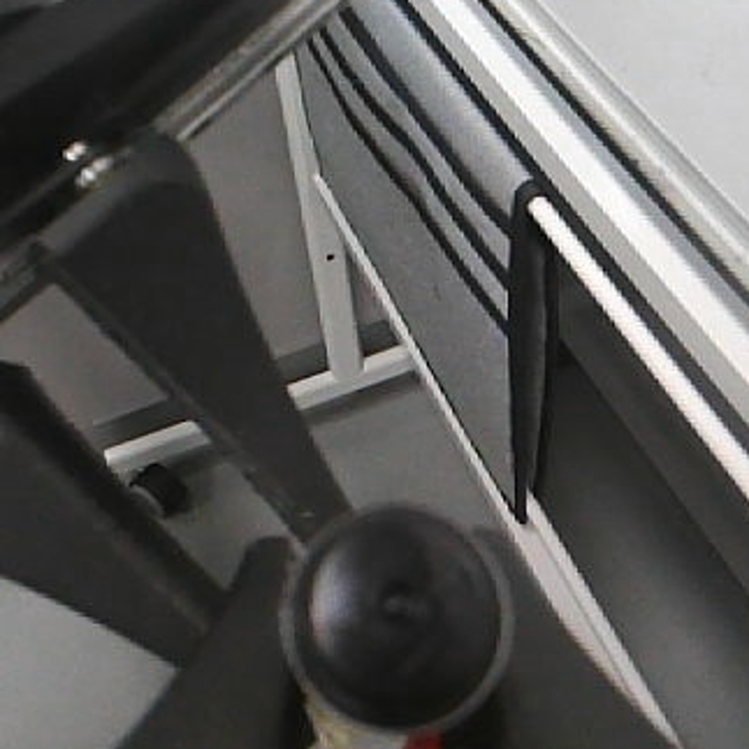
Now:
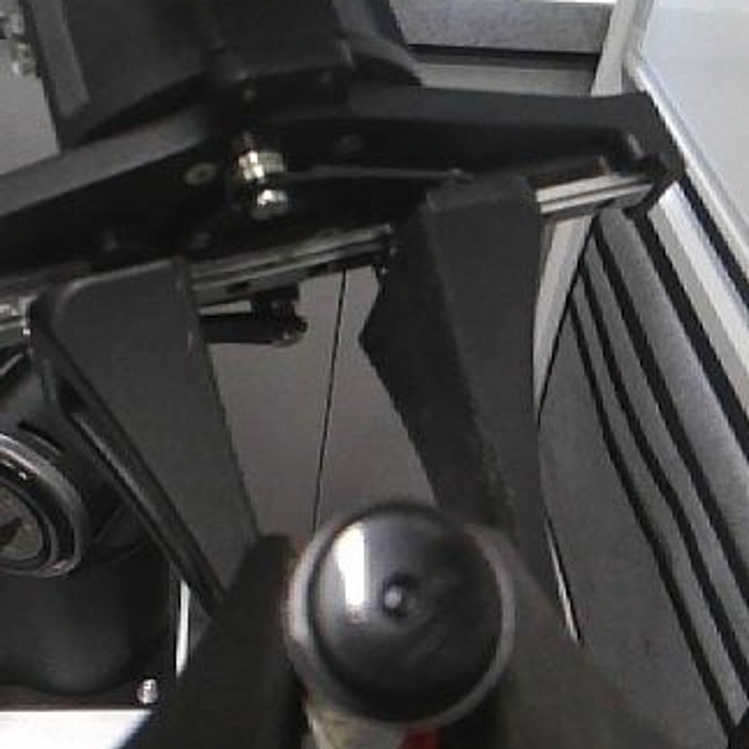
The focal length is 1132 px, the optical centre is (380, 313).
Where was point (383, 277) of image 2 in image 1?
moved
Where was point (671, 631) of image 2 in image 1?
[444, 266]
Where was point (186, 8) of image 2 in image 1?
moved
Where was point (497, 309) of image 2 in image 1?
moved
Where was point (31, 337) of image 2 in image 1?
moved
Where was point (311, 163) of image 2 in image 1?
moved
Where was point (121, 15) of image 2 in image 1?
moved
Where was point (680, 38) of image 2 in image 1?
out of view
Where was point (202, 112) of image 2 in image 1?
moved
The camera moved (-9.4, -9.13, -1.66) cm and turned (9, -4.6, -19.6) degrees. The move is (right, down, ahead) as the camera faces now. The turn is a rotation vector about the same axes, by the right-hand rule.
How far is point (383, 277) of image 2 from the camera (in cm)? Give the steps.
In image 1: it moved, so can't triangulate
Estimated depth ≈ 20.2 cm
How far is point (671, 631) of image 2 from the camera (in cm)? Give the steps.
In image 1: (444, 266)
Lens distortion: small
Corrected for the turn = (444, 266) rotated by (-9, 4.6, 19.6) degrees = (517, 482)
Disparity in x = 517 − 671 = -154 px
Pixels from centre = 517 − 380 = 137 px
Depth = (focal length × move right − pixels from centre × move ahead) / disparity = (1132 × (-9.4) − 137 × (-1.66)) / (-154) = (-10640.8 − (-227.42)) / (-154) = -10413.38 / (-154) = 67.6 cm
